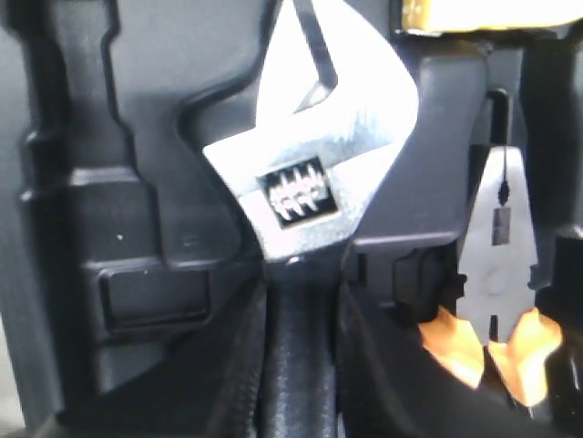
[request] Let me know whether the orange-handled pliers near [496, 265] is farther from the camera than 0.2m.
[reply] no
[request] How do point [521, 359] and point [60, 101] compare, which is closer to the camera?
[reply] point [60, 101]
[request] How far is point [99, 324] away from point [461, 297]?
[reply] 0.108m
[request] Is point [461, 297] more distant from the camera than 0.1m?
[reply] yes
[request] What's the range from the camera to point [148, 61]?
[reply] 0.110m
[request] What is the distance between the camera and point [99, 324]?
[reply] 0.126m
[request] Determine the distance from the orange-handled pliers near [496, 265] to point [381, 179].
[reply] 0.058m
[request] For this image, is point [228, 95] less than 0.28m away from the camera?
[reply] yes
